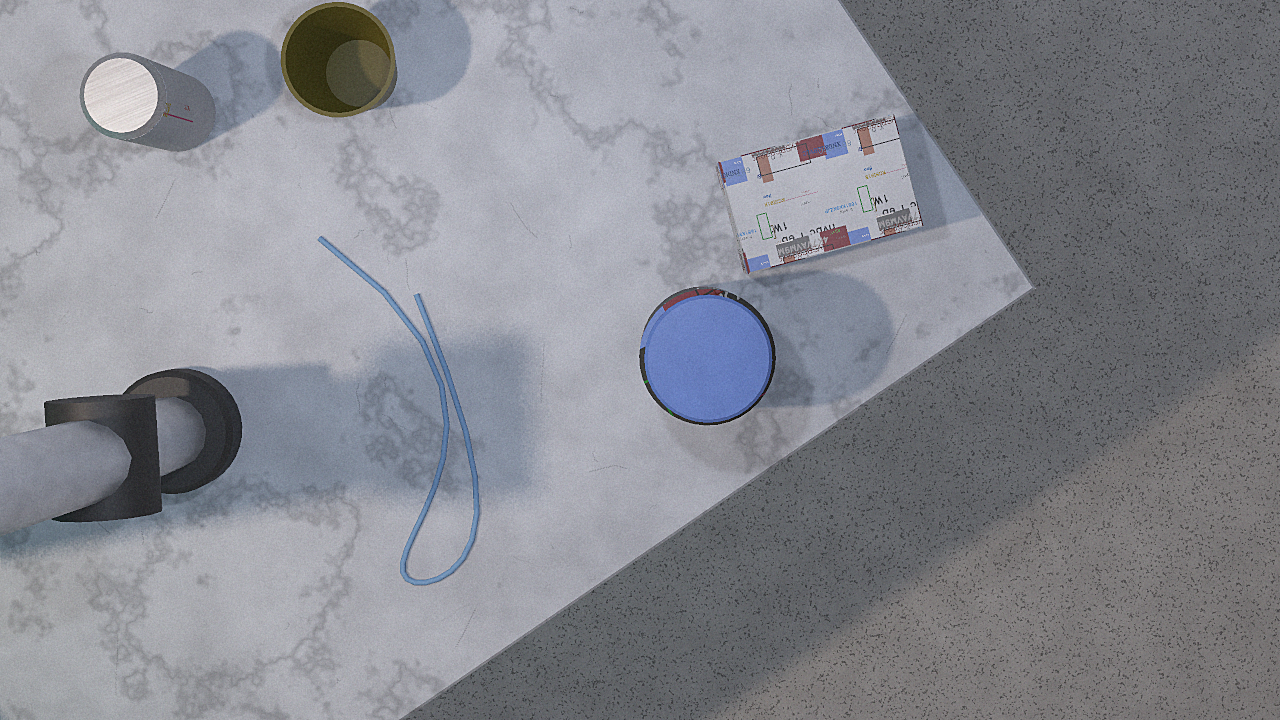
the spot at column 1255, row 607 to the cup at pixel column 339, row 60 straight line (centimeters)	142
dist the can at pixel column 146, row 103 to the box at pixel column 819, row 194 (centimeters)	42
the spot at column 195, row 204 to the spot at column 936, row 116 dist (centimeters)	112
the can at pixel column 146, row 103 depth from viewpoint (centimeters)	111
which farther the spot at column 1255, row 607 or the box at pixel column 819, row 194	spot at column 1255, row 607
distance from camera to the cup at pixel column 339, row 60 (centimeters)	124
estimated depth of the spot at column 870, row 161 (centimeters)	117
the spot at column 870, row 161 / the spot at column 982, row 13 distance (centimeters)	103
